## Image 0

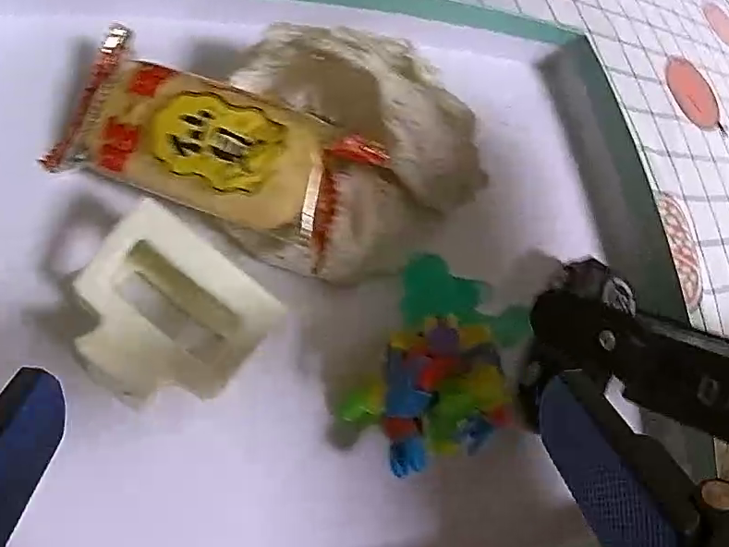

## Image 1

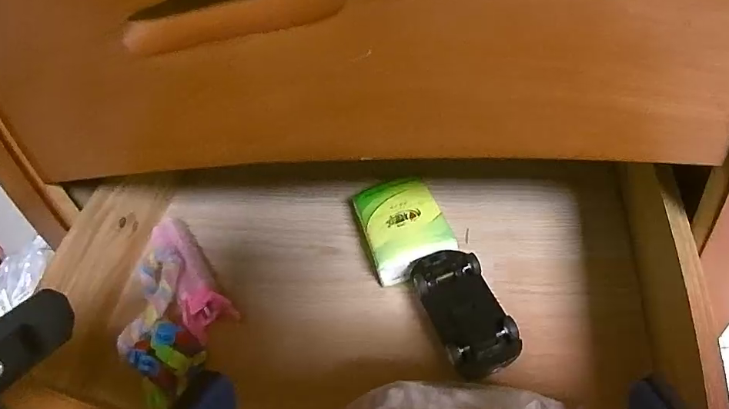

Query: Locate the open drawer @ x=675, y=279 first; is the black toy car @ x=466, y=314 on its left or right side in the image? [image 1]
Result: Left.
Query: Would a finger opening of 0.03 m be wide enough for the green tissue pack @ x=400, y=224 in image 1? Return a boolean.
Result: False
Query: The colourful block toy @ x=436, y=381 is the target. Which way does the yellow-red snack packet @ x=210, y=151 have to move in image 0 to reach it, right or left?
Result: Right.
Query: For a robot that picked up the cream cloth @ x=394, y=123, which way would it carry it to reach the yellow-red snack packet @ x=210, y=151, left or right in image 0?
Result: Left.
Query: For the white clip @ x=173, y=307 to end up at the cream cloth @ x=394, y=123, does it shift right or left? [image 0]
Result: Right.
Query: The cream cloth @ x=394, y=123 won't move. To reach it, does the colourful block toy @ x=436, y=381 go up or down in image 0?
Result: Up.
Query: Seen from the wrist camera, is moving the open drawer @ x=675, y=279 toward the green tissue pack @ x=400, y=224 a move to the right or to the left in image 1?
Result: Left.
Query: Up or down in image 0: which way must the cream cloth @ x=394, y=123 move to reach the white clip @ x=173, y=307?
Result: Down.
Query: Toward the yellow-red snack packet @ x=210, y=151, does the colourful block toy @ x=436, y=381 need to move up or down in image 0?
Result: Up.
